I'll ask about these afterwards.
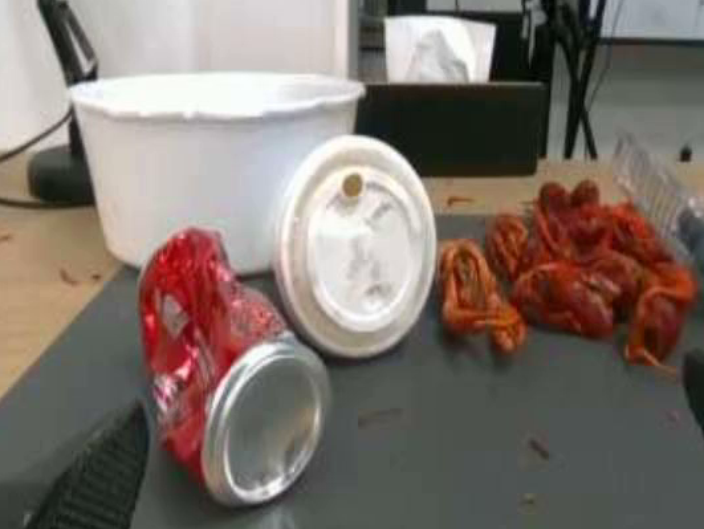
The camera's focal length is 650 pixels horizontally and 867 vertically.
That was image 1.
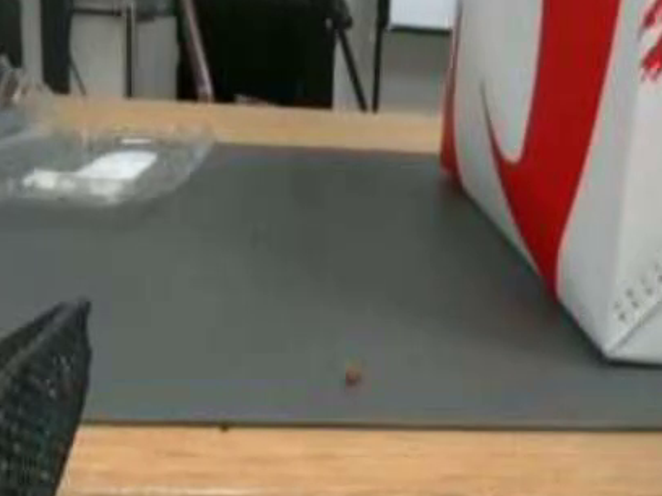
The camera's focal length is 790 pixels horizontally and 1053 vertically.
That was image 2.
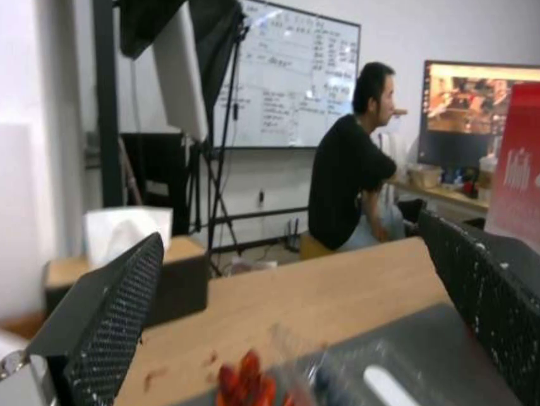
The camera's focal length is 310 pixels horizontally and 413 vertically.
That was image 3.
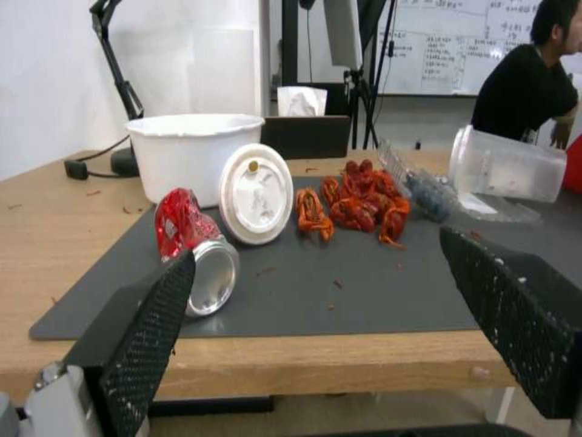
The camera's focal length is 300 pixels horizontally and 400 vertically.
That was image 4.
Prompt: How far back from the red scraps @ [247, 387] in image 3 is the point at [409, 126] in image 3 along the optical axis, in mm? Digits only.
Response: 3159

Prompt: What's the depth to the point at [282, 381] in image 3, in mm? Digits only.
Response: 381

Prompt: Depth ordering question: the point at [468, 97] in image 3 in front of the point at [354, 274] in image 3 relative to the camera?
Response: no

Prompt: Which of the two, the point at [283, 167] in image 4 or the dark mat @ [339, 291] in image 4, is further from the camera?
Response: point at [283, 167] in image 4

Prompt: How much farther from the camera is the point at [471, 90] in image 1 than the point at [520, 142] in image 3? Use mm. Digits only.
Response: 297

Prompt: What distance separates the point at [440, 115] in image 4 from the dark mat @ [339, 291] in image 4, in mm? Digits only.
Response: 2959

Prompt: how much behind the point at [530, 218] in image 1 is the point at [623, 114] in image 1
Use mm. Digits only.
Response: 2168

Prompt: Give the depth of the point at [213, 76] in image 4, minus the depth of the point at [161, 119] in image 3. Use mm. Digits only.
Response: -1624

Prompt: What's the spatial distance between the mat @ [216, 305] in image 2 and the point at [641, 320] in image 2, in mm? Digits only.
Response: 142

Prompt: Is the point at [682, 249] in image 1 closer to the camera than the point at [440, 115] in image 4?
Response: yes

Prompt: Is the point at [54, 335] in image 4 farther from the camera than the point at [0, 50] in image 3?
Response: no

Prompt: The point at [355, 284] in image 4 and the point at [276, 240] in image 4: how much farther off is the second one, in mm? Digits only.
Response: 77

